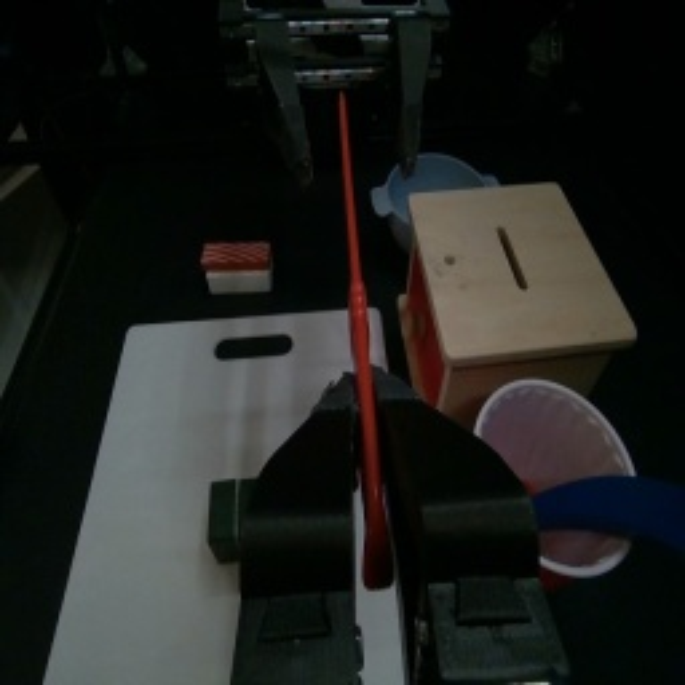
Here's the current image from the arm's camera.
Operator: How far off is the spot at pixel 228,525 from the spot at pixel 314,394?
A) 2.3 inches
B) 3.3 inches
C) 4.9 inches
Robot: C
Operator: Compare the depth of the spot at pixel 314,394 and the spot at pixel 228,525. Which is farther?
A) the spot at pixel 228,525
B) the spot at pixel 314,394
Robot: B
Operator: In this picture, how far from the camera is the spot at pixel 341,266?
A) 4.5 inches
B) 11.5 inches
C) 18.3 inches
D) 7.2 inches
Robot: C
